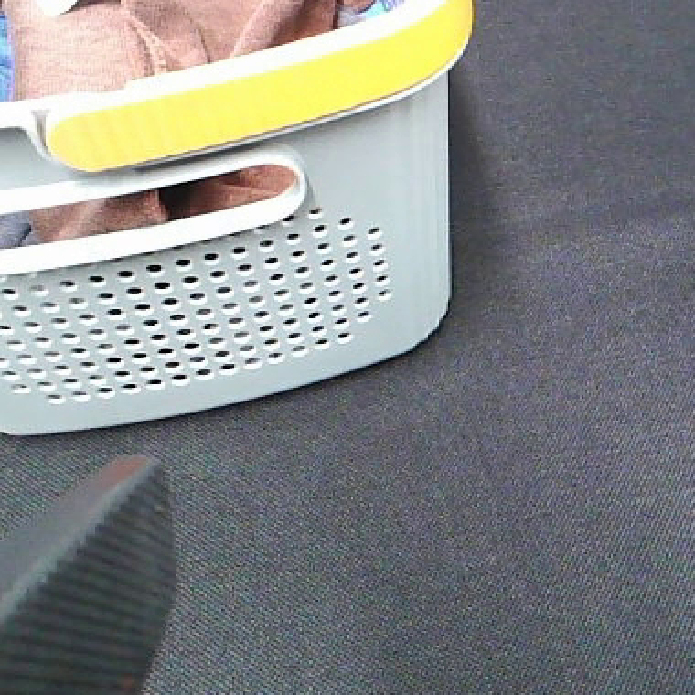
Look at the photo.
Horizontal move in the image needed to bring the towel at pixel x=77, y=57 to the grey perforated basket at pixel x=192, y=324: right.
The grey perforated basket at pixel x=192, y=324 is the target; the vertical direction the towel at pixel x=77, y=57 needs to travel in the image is down.
